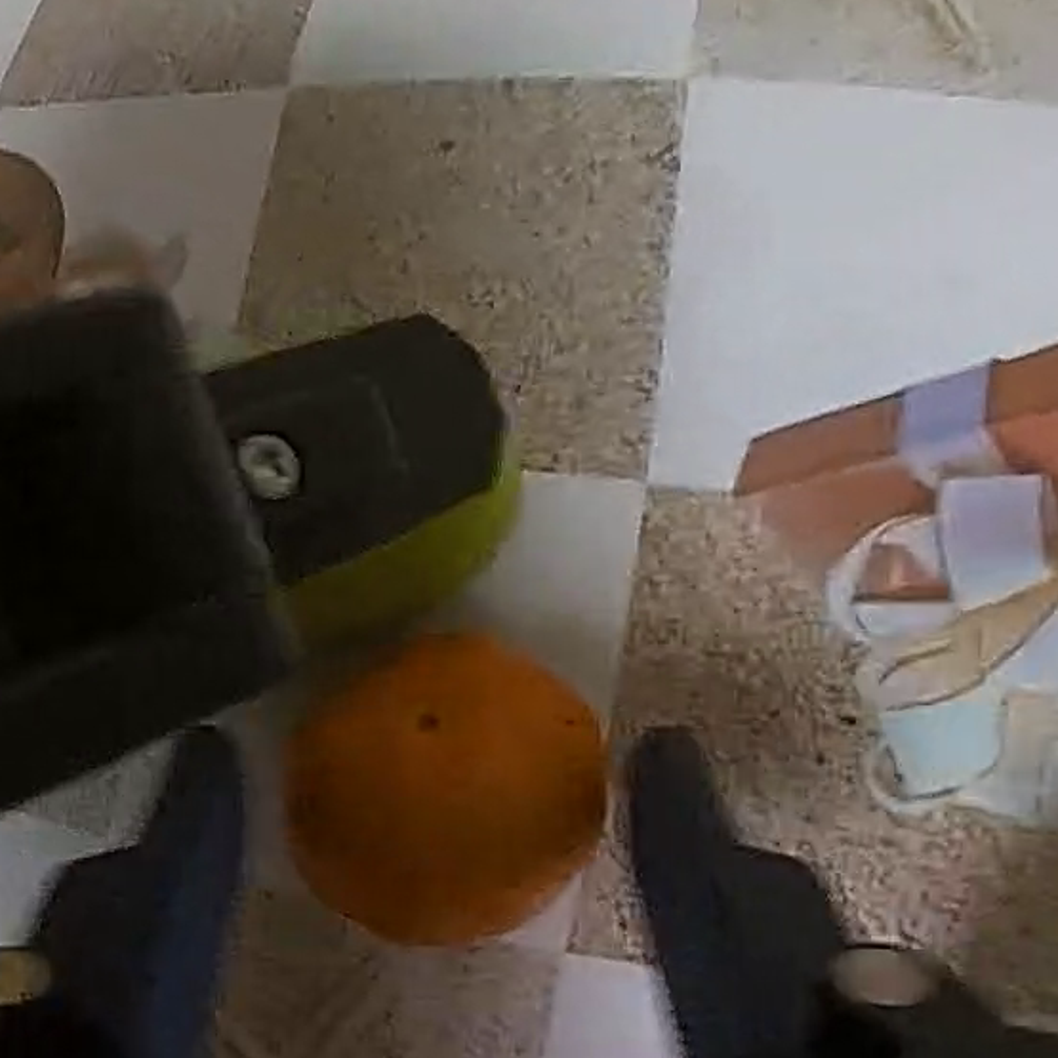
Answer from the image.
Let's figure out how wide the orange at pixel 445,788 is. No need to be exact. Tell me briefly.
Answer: 36 mm, roughly.
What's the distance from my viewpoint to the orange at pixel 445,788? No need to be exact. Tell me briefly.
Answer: I'd say 119 mm.
